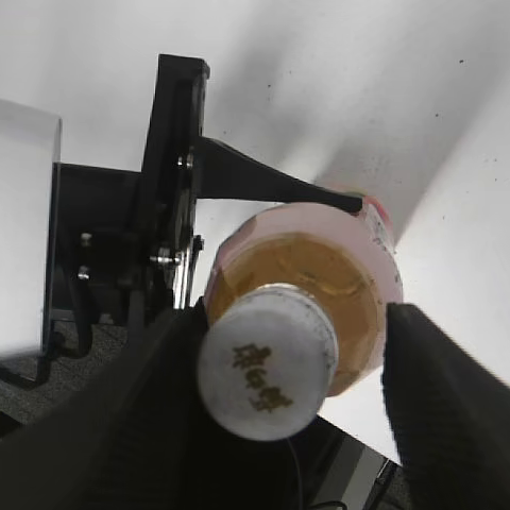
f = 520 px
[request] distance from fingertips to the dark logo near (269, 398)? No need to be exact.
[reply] about 17 mm
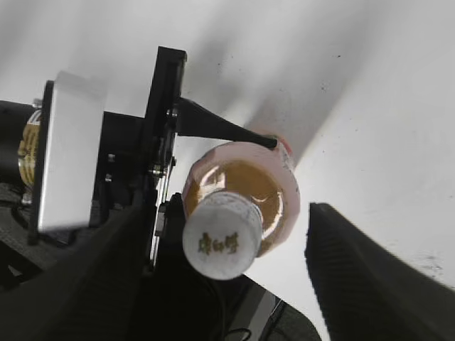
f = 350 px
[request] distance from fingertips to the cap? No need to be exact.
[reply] about 9 mm
